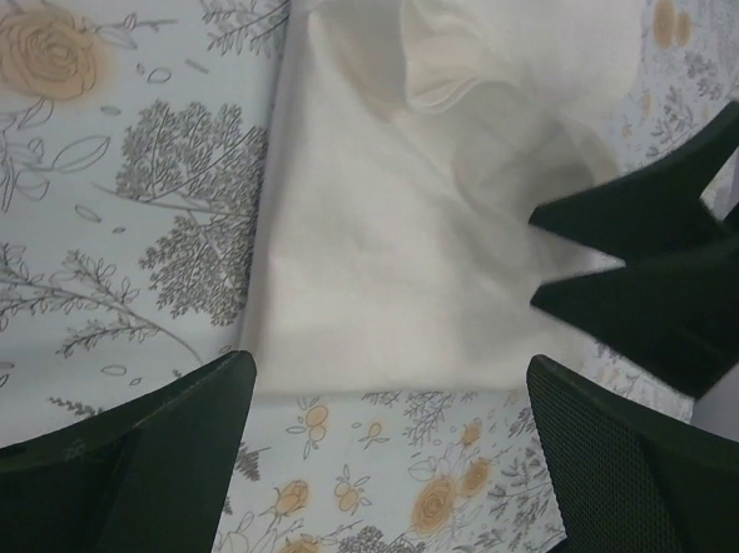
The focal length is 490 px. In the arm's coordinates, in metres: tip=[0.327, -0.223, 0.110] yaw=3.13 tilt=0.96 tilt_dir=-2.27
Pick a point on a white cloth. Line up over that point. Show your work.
White cloth: pixel (432, 118)
Where the gripper would land: (271, 323)
Gap right in the picture ≈ 0.081 m
Gap up in the picture ≈ 0.088 m
Picture right, in the arm's axes = (cos(yaw), sin(yaw)) = (cos(3.13), sin(3.13)) = (-1.000, 0.012)
Picture up, in the arm's axes = (-sin(yaw), cos(yaw)) = (-0.012, -1.000)
Move = gap right × picture right + gap up × picture up = 0.081 × (-1.000, 0.012) + 0.088 × (-0.012, -1.000) = (-0.082, -0.087) m
Goal = tip + move = (0.327, -0.223) + (-0.082, -0.087) = (0.245, -0.310) m
Length of the move = √((-0.082)² + (-0.087)²) = 0.120 m
Already lined up (within 0.02 m)? 0.120 ≥ 0.02, so no
